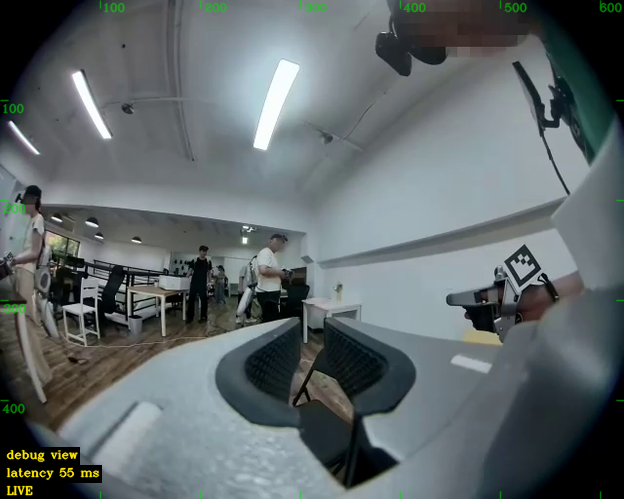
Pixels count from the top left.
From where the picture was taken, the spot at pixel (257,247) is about 6.26 m away.
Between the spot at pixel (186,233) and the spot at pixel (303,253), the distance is 5.40 m.
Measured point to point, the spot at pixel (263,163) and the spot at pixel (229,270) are 4.79 m apart.
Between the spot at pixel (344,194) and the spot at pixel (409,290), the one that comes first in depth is the spot at pixel (409,290).
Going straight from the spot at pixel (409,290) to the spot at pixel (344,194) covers 1.85 m.
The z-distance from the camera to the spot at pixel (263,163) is 2.71 m.
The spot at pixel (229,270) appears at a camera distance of 5.76 m.
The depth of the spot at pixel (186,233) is 5.10 m.
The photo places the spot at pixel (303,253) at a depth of 3.38 m.
